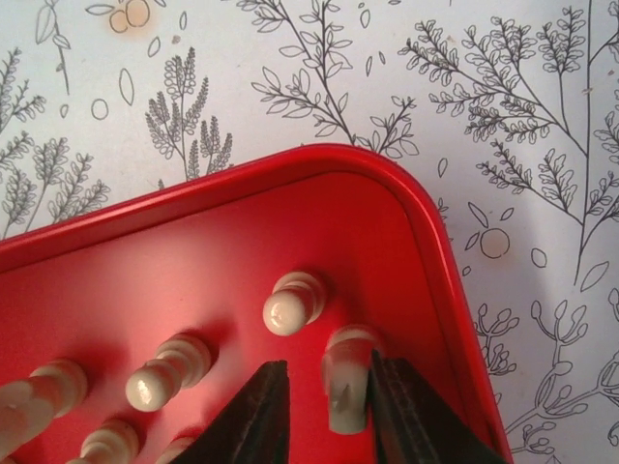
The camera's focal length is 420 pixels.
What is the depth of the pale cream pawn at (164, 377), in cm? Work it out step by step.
Real size ~ 2.6 cm
Edges: (135, 407), (201, 341)
Size in pixels = sqrt((201 - 135)**2 + (407 - 341)**2) = 93 px
Distance = focal length * real size / size in pixels = 420 * 2.6 / 93 = 11.7 cm
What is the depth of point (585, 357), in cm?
12.5
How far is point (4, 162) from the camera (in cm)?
13.3
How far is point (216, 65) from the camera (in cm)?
12.7
